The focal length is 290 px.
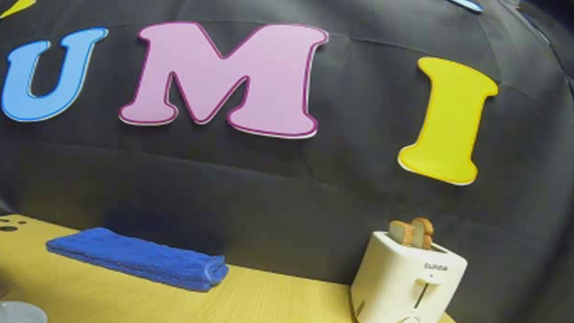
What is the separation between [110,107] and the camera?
1.628 ft

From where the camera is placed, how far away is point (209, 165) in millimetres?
511

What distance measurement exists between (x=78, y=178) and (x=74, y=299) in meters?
0.37

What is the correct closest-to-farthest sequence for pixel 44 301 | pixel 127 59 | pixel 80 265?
1. pixel 44 301
2. pixel 80 265
3. pixel 127 59

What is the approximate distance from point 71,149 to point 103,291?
0.40 meters

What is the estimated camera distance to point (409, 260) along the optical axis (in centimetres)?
33.8

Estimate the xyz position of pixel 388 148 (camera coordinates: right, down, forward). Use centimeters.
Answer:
(19.1, -3.9, 50.9)

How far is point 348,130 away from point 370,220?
7.49 inches

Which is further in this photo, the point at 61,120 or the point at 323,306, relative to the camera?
the point at 61,120

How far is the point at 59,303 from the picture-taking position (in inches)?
8.62

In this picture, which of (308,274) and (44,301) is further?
(308,274)

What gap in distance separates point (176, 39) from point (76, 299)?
21.33 inches

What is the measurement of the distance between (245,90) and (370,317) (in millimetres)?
461

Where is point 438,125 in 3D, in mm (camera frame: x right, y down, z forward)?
(313, -112, 505)

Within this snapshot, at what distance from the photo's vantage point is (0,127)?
45.2 cm

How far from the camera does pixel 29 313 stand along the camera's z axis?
153 millimetres

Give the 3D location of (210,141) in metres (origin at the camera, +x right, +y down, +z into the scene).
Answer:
(-0.135, -0.045, 0.507)

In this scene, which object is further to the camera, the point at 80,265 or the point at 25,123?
the point at 25,123

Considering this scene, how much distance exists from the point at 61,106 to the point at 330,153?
58.7 cm

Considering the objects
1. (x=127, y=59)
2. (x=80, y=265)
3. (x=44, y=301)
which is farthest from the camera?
(x=127, y=59)

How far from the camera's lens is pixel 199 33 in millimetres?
485

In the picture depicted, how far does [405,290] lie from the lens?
332mm

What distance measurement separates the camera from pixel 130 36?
0.48 m
